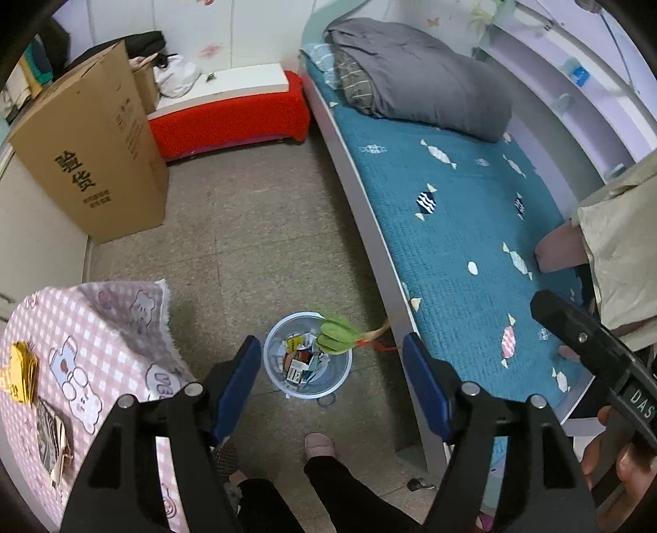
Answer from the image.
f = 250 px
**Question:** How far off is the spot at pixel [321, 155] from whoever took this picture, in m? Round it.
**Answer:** 1.28 meters.

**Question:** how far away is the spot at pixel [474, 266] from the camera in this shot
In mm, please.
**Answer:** 667 millimeters.

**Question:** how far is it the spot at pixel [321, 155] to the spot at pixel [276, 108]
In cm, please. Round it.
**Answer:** 38 centimeters.

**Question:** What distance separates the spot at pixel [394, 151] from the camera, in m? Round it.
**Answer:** 0.78 meters.

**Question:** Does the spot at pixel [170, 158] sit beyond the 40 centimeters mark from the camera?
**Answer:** Yes.

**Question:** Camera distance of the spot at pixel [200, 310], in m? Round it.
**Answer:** 0.90 meters.

